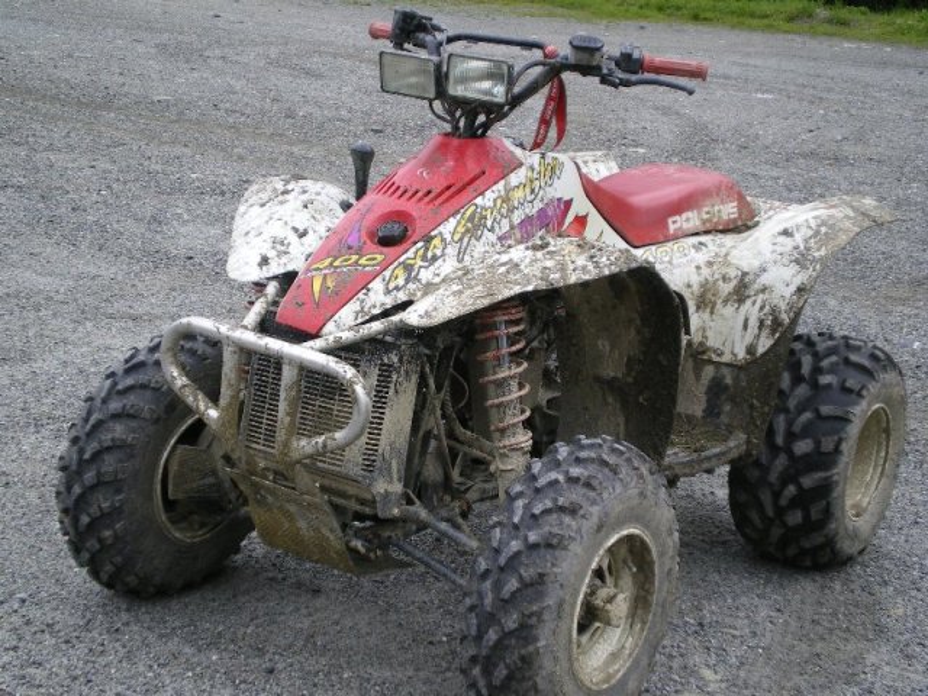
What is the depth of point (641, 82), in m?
3.079
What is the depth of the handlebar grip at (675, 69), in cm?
313.0
